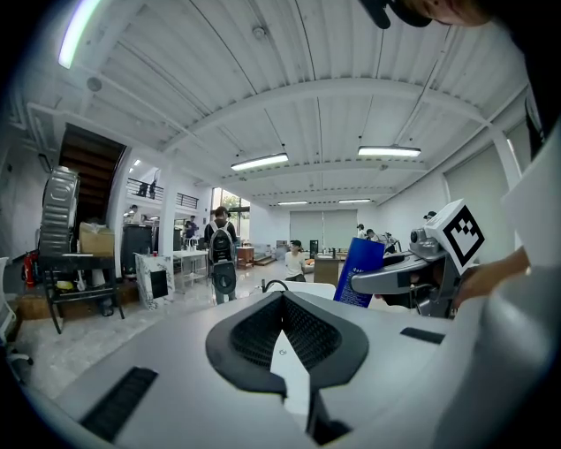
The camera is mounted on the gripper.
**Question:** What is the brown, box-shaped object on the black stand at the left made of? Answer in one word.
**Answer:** Cardboard

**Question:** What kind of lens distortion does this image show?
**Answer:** It has strong fisheye distortion, with curved lines and dark corners.

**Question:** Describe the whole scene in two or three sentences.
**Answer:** A fisheye view shows a bright indoor workspace with white walls, a ribbed white ceiling and several people in the background. In the foreground, dark gripper fingers sit above a pale surface, with a blue item and another device carrying a black-and-white marker to the right. Tables, equipment and a staircase can be seen around the room.

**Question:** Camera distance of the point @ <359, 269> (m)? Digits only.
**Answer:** 0.17

